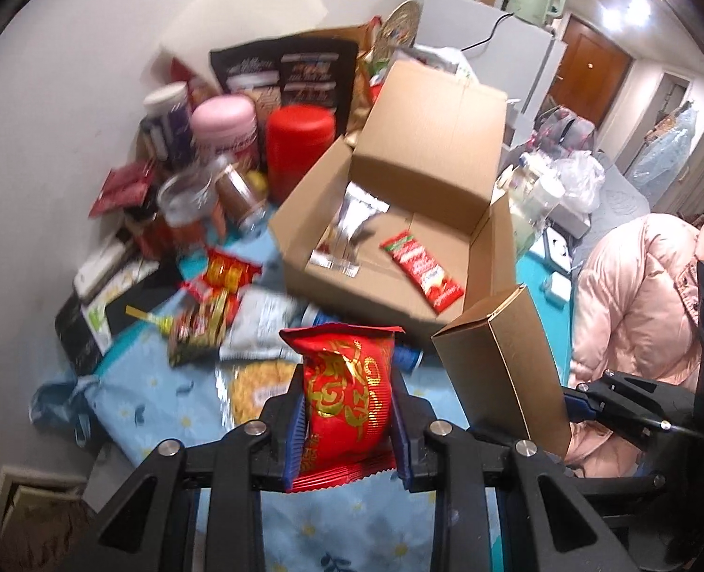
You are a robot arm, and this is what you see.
**Estimate the true distance between the open cardboard box at (440,135) and the point at (170,293). [centimeters]**
47.3 centimeters

**Camera distance of the open cardboard box at (440,135) in centimeters?**
41.0 centimeters

**The point at (555,281) is how far from the camera in centimeters?**
42.0 centimeters

**The point at (521,391) or the blue floral tablecloth at (157,403), which one's closer?**
the point at (521,391)

**The point at (206,433) is how far from the camera in centimeters?**
26.0 centimeters

**Compared to the point at (440,476), how much farther from the lens is the point at (170,293) in centimeters?**
28.1 centimeters

**what depth is the point at (569,333) at
[centimeters]**
40.0 centimeters

**i need the depth for the point at (147,288)
[centimeters]**
34.2 centimeters

